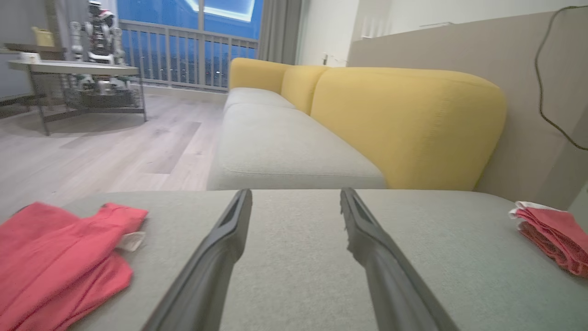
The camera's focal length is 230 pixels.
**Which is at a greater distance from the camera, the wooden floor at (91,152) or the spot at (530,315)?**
The wooden floor at (91,152).

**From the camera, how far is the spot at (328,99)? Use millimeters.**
Roughly 1353 mm.

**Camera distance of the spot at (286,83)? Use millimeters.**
Roughly 2448 mm.

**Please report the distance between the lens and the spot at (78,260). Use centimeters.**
Roughly 20.6 cm.

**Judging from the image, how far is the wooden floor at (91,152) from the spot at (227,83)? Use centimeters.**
Roughly 268.1 cm.

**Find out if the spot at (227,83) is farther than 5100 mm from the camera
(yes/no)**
No.

